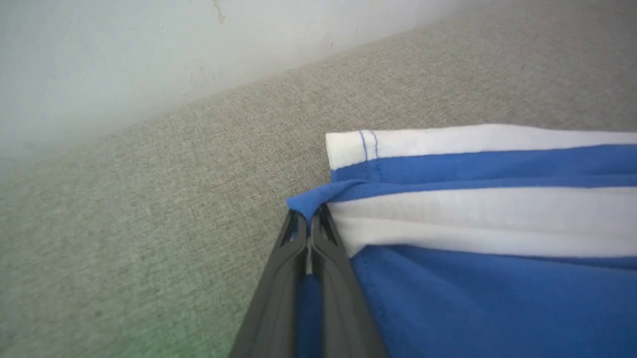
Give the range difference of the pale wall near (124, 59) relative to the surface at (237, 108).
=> 4.3 cm.
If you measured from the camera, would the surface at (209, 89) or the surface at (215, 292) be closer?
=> The surface at (215, 292).
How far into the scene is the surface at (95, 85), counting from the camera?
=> 19.4 cm.
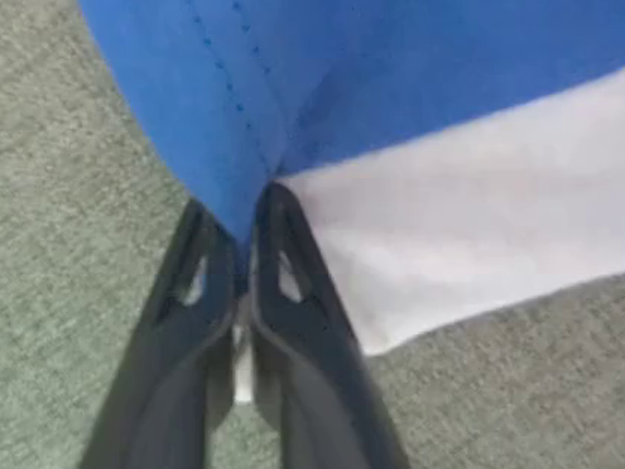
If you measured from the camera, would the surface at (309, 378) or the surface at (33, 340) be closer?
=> The surface at (309, 378).
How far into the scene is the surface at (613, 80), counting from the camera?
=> 10.3 cm.
